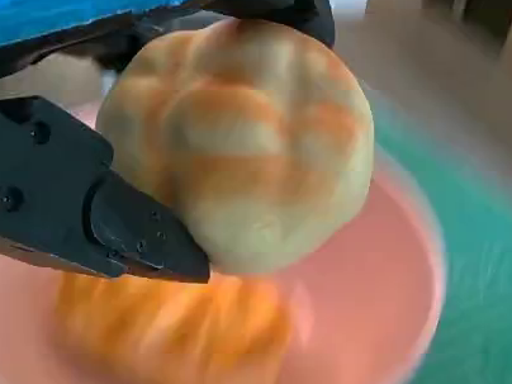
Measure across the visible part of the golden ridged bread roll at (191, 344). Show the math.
Actual size: about 9.2 cm
Endpoints: (61, 324), (282, 358)
Size in pixels = sqrt((282 - 61)^2 + (358 - 324)^2) = 224 px
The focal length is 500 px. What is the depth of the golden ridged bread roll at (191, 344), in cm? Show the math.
Distance = focal length * actual size / size in pixels = 500 * 9.2 / 224 = 20.5 cm
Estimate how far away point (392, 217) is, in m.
0.228
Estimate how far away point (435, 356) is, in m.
0.263
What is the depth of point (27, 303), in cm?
20.1
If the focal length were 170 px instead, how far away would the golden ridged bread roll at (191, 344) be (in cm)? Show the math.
Distance = focal length * actual size / size in pixels = 170 * 9.2 / 224 = 7.0 cm
